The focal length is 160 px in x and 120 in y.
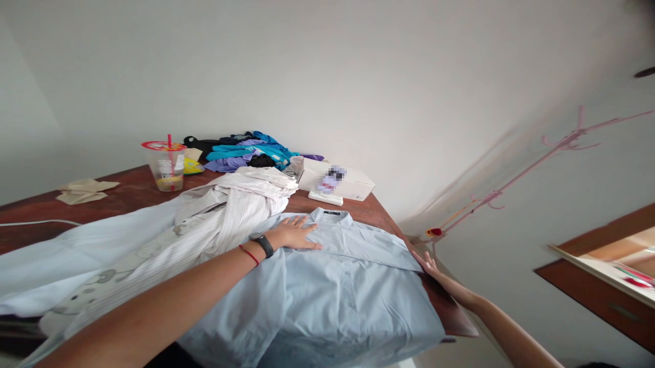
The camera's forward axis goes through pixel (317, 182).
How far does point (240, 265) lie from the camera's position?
0.268 meters

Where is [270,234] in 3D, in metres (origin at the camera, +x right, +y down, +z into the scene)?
(-0.095, 0.141, 0.320)

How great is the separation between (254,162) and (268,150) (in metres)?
0.150

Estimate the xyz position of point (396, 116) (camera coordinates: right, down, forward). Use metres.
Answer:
(0.527, -0.573, 1.055)

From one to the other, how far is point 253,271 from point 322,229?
0.231 meters

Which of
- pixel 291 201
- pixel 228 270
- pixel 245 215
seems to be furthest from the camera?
pixel 291 201

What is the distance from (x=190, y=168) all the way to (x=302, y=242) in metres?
0.547

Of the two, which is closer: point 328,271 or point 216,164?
point 328,271

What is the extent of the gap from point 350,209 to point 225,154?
2.075 ft

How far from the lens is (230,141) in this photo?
0.822 m

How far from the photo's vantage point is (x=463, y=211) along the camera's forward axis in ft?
4.062

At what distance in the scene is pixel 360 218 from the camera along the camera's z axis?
0.625 m

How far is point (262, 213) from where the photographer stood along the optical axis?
0.429 metres

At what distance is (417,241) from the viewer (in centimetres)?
174.0

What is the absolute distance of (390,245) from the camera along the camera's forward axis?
1.642 ft

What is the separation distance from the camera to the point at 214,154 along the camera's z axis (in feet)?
2.246

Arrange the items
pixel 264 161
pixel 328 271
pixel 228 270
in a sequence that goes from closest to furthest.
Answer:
pixel 228 270 < pixel 328 271 < pixel 264 161

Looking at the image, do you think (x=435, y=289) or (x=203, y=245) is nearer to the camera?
(x=203, y=245)

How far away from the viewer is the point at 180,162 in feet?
1.457

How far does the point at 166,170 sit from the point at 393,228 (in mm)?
796

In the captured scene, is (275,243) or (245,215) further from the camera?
(245,215)

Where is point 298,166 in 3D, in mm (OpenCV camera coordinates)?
(-94, -105, 804)

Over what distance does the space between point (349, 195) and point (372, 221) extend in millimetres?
179
